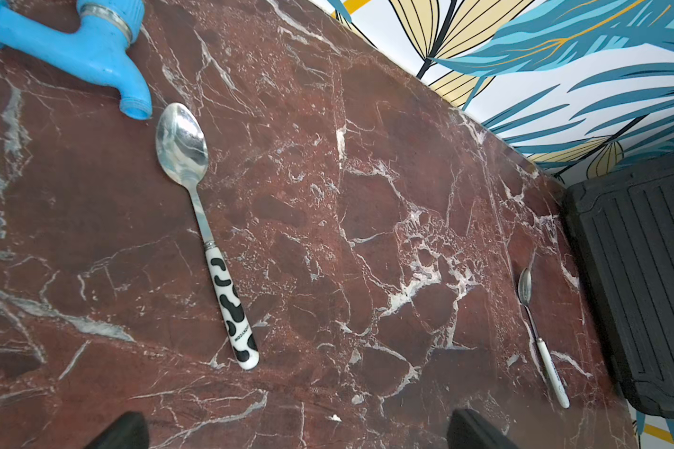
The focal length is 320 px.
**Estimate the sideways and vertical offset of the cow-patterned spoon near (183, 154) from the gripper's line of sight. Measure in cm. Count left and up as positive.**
8.0, 3.9

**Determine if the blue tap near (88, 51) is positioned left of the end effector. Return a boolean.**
True

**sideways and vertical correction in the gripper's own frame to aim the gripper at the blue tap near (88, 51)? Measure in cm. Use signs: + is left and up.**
13.3, 9.8

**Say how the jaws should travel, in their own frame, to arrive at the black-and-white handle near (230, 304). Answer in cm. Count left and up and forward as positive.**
4.6, -4.7, 11.6

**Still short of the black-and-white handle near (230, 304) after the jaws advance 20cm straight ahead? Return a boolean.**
False

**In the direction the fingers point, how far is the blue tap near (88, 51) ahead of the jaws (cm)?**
17.0

